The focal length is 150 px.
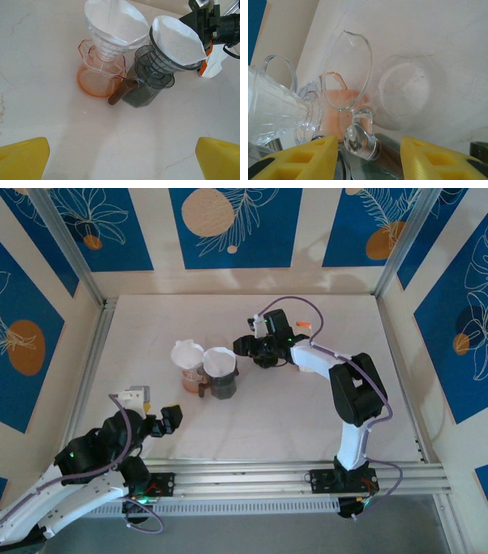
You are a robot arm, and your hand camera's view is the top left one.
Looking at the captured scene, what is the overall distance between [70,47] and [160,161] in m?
0.349

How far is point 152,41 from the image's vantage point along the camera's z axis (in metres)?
0.222

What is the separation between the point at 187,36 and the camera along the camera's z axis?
25.7 centimetres

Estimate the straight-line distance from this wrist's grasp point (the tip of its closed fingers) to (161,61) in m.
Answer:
0.160

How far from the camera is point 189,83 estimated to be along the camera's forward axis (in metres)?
0.477

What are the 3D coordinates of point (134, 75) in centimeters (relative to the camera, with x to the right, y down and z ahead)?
(2.8, -2.6, 28.1)

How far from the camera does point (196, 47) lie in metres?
0.252

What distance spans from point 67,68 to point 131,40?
0.188 m

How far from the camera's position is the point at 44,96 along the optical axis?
0.975ft

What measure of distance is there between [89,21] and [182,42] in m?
0.157

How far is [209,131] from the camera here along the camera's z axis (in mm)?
402

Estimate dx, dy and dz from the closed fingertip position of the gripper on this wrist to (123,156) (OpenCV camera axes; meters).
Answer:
(0.006, 0.097, 0.198)

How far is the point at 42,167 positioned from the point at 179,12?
2.801 ft

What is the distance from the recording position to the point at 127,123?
330 millimetres

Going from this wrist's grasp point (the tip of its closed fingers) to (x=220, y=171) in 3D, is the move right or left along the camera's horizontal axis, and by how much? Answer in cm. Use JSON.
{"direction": "right", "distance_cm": 4.8}

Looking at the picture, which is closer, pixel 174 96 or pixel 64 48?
pixel 64 48

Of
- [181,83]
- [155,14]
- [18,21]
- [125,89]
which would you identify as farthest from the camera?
[155,14]

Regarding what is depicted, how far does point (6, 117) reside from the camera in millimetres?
256

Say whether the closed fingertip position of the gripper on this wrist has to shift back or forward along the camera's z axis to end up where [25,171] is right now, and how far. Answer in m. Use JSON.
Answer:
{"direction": "back", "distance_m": 0.020}

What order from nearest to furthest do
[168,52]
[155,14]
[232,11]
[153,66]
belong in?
[168,52] → [153,66] → [155,14] → [232,11]

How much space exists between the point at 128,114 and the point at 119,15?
207 mm

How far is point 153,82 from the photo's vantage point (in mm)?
278

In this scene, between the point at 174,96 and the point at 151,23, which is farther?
the point at 151,23

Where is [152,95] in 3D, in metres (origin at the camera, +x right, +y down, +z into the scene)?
(0.063, 0.012, 0.289)

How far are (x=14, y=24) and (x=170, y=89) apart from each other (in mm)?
446

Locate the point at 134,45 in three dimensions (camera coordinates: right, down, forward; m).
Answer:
(0.021, -0.065, 0.215)

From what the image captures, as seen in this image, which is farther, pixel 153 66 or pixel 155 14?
pixel 155 14
